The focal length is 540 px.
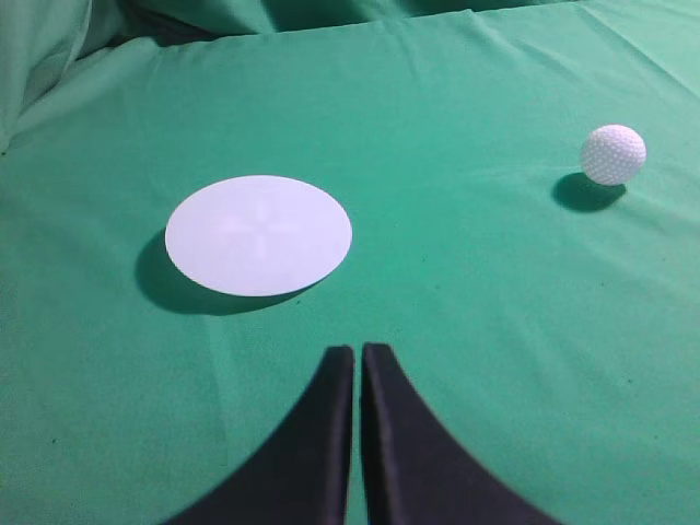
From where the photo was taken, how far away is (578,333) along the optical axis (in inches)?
10.28

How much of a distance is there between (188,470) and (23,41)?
0.363m

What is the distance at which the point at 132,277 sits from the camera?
30.4cm

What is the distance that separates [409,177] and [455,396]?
17.4 centimetres

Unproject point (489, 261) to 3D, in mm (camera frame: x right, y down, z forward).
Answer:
(76, 9, 301)

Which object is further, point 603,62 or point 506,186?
point 603,62

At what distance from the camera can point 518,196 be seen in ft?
1.136

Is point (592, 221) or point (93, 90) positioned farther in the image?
point (93, 90)

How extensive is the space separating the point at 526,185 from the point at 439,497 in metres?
0.315

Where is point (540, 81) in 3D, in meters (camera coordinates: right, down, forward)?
(0.161, -0.142, 0.464)

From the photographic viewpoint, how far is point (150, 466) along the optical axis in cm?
21.9

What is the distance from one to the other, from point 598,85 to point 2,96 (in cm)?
47.0

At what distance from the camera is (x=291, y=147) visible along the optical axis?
1.337 feet

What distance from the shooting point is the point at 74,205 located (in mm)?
359

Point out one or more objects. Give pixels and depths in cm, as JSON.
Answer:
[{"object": "plate", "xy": [259, 234], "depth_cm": 32.2}, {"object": "ball", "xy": [613, 153], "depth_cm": 33.0}, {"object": "table", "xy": [471, 286], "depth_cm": 28.8}]

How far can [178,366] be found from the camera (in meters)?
0.256

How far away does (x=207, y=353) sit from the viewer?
0.857 feet

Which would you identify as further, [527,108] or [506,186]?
[527,108]
